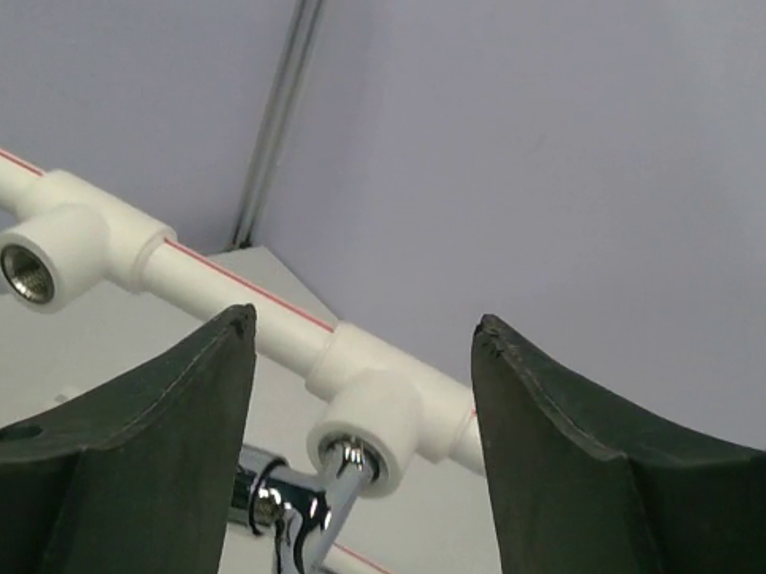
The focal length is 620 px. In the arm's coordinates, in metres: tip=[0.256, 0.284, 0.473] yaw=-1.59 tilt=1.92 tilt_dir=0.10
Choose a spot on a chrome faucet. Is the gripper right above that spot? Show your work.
Chrome faucet: pixel (297, 505)
Where the gripper would land: (267, 550)
Error right in the picture ≈ 0.007 m
Error up in the picture ≈ 0.014 m
Picture right, in the arm's axes = (cos(yaw), sin(yaw)) = (cos(-1.59), sin(-1.59)) = (-0.019, -1.000)
Picture up, in the arm's axes = (-sin(yaw), cos(yaw)) = (1.000, -0.019)
Move = error right · picture right + error up · picture up = 0.007 · (-0.019, -1.000) + 0.014 · (1.000, -0.019) = (0.014, -0.007) m
Goal = tip + move = (0.256, 0.284) + (0.014, -0.007) = (0.270, 0.277) m
Length of the move = √(0.014² + (-0.007)²) = 0.016 m
Lined up (within 0.02 m)? 0.016 < 0.02, so yes
